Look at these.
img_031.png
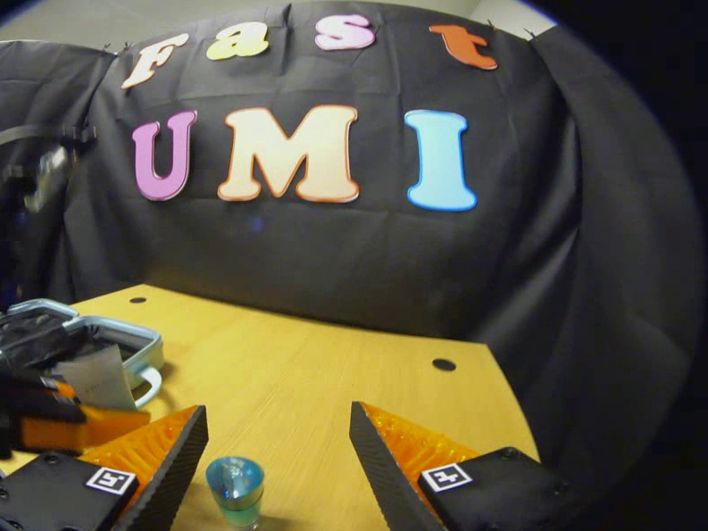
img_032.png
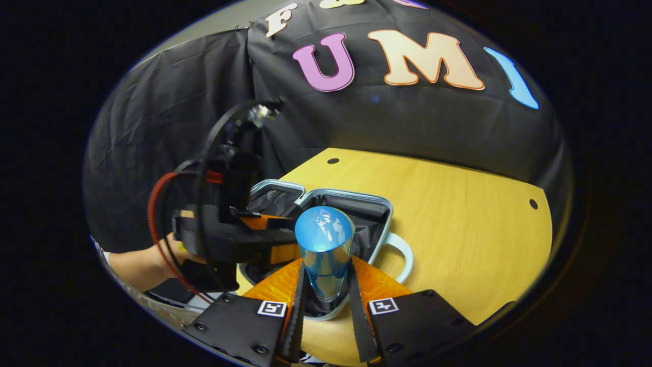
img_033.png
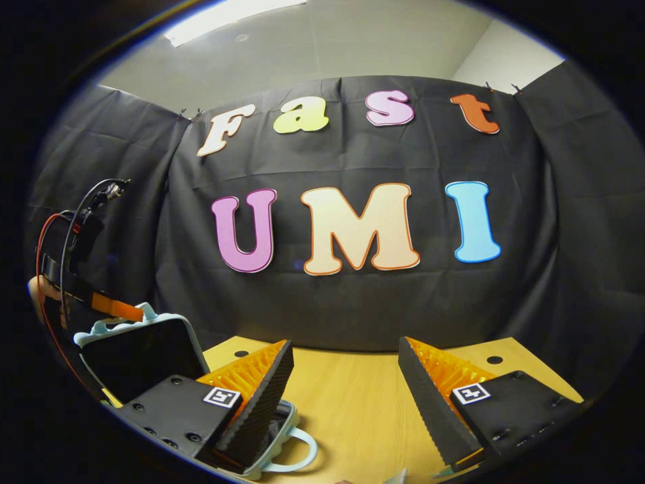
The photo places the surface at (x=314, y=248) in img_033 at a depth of 69.8 cm.
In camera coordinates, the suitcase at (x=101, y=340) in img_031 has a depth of 38.1 cm.
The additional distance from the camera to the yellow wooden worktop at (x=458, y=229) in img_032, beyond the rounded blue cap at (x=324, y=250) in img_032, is 21.6 cm.
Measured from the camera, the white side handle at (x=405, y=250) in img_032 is 25.2 cm away.
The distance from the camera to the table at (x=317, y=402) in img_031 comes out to 40.9 cm.
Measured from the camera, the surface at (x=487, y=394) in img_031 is 47.5 cm away.
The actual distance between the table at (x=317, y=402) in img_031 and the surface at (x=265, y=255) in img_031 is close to 47.9 cm.
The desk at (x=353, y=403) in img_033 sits 39.0 cm from the camera.
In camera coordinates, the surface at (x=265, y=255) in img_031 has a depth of 74.8 cm.
